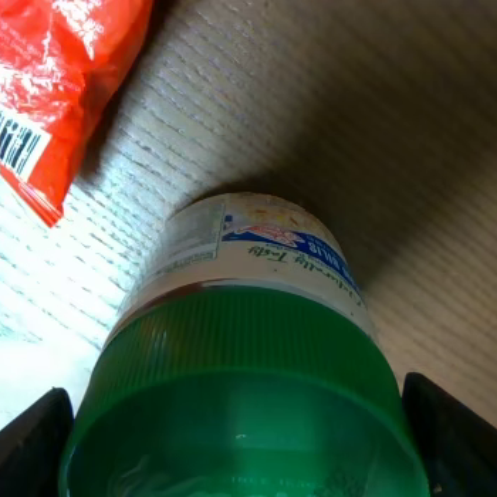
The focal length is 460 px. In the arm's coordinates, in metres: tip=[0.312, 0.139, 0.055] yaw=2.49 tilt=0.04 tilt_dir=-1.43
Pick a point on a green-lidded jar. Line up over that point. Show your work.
Green-lidded jar: at (286, 371)
Where the gripper would land: (233, 278)
Error right in the picture ≈ 0.010 m
Error up in the picture ≈ 0.025 m, ignoring height (the point only appears below the landing spot because of the viewpoint)
Picture right, in the arm's axes = (cos(yaw), sin(yaw)) = (cos(2.49), sin(2.49)) = (-0.795, 0.606)
Picture up, in the arm's axes = (-sin(yaw), cos(yaw)) = (-0.606, -0.795)
Move = error right · picture right + error up · picture up = 0.010 · (-0.795, 0.606) + 0.025 · (-0.606, -0.795) = (-0.023, -0.014) m
New position = tip + move = (0.312, 0.139) + (-0.023, -0.014) = (0.289, 0.125) m
Length of the move = √((-0.023)² + (-0.014)²) = 0.027 m
Lined up before moving (within 0.02 m)? 0.027 ≥ 0.02, so no
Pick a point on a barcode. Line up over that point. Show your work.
Barcode: at (9, 137)
Where the gripper would land: (233, 278)
Error right in the picture ≈ -0.054 m
Error up in the picture ≈ 0.051 m
Picture right, in the arm's axes = (cos(yaw), sin(yaw)) = (cos(2.49), sin(2.49)) = (-0.795, 0.606)
Picture up, in the arm's axes = (-sin(yaw), cos(yaw)) = (-0.606, -0.795)
Move = error right · picture right + error up · picture up = -0.054 · (-0.795, 0.606) + 0.051 · (-0.606, -0.795) = (0.012, -0.073) m
New position = tip + move = (0.312, 0.139) + (0.012, -0.073) = (0.324, 0.066) m
Length of the move = √(0.012² + (-0.073)²) = 0.074 m
Lined up before moving (within 0.02 m)? 0.074 ≥ 0.02, so no
